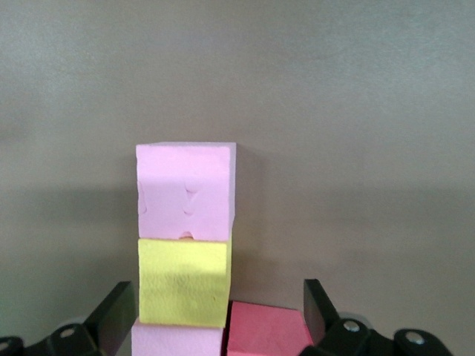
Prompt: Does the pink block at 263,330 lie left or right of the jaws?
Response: Right.

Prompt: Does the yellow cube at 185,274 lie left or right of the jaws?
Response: Left.

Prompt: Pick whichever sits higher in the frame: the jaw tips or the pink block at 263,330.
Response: The jaw tips.

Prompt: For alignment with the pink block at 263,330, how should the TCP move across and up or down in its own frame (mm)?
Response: 30 millimeters to the right, 62 millimeters down.

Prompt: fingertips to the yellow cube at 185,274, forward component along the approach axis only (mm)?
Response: 25 millimeters.

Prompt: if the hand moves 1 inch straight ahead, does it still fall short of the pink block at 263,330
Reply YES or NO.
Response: YES.

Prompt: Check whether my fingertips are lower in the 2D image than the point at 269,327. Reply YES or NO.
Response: NO.

